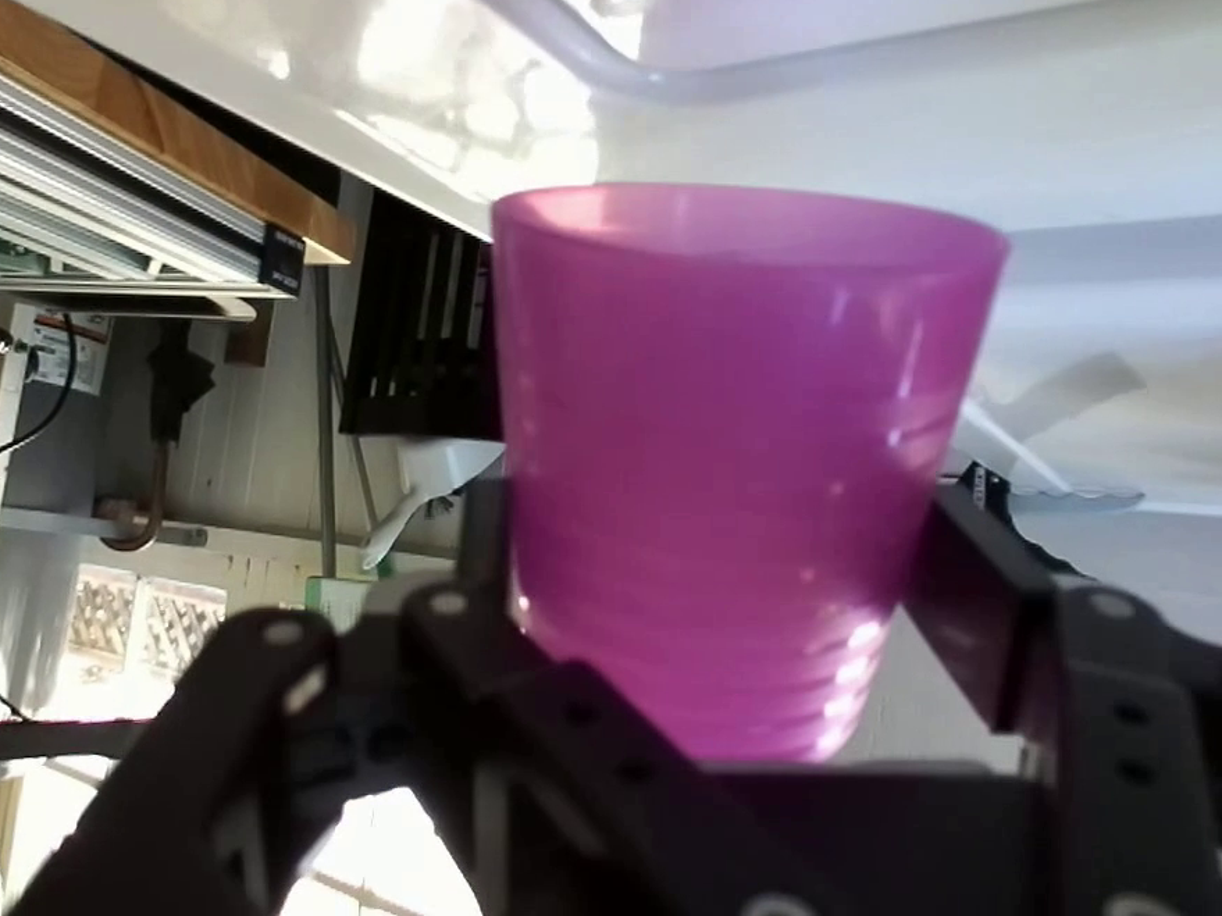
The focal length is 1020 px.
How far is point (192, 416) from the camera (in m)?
2.066
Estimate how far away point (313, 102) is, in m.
0.214
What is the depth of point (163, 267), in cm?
61.8
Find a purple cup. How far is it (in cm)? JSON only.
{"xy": [750, 360], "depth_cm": 12.6}
